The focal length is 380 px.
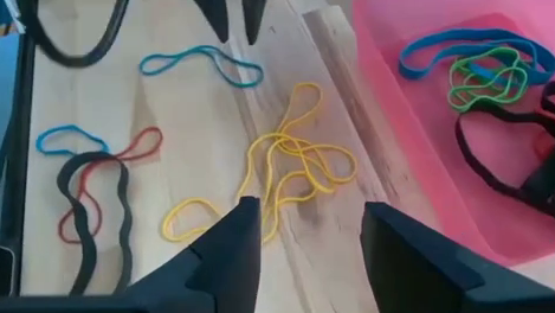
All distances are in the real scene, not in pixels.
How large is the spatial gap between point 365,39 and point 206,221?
0.690 feet

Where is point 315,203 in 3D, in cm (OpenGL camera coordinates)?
(3.2, -3.9, -32.1)

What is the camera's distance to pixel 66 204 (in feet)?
1.144

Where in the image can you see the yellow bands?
(284, 168)

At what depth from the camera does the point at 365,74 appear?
0.375 m

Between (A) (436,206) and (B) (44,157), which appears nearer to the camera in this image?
(A) (436,206)

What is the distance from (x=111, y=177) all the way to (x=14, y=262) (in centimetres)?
10.0

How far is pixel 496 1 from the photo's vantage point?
391 mm

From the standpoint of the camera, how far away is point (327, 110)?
0.363 m

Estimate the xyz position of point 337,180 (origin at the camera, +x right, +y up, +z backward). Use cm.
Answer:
(5.1, -2.0, -32.7)

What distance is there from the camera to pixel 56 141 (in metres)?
0.384

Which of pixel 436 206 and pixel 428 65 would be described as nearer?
pixel 436 206

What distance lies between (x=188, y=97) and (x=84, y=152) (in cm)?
11.4

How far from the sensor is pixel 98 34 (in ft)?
1.483

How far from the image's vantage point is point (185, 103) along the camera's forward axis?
0.387 metres

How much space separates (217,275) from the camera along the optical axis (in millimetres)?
64

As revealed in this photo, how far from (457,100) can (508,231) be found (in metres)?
0.124

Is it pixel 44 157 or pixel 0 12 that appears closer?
pixel 44 157
